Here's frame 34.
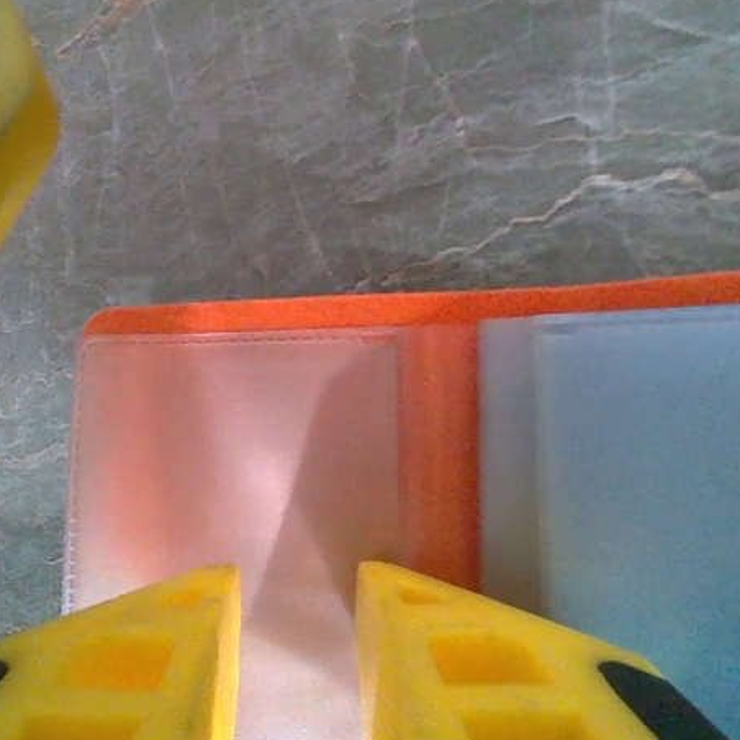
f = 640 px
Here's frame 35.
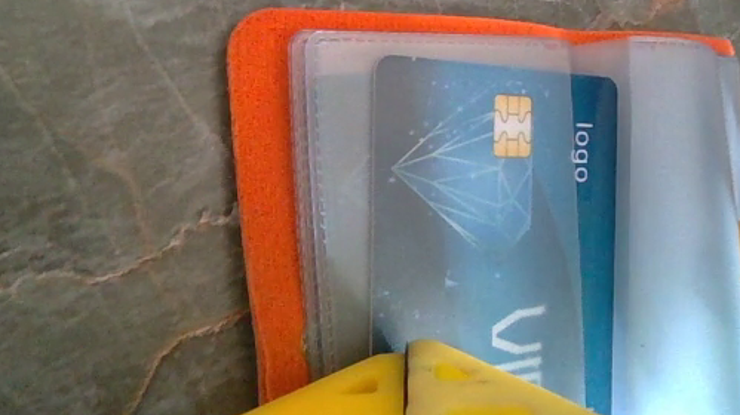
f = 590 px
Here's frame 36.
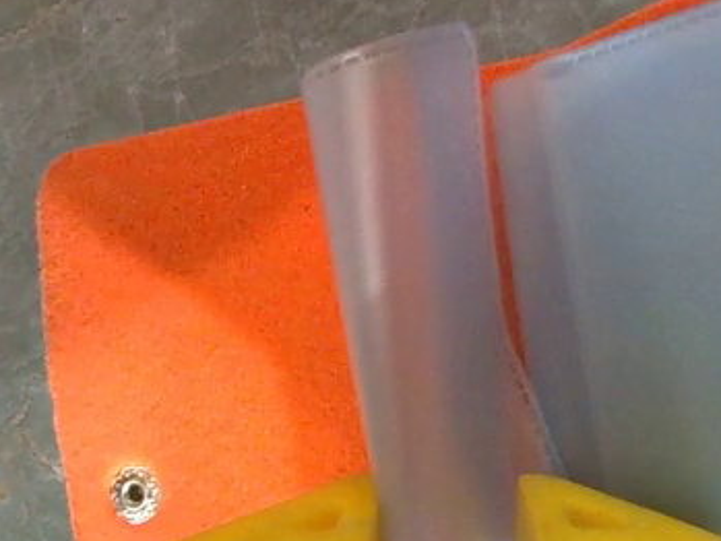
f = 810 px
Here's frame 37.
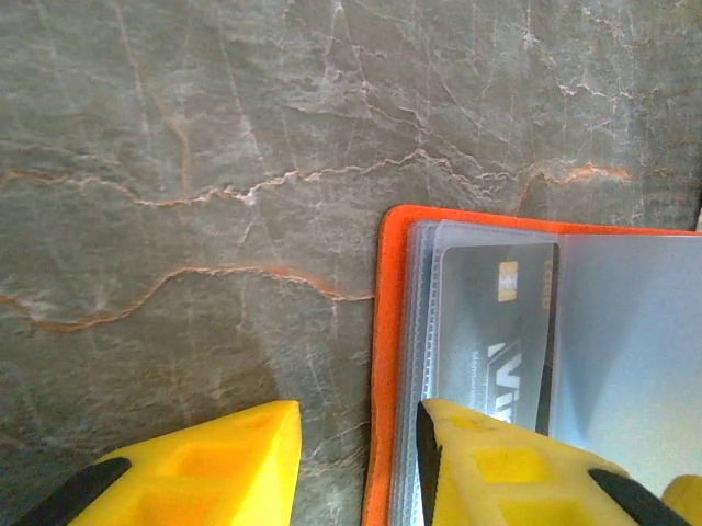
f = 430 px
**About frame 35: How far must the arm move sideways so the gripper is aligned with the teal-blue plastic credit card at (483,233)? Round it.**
Right by 1 centimetre

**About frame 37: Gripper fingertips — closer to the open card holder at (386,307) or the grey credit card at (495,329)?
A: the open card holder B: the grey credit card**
A

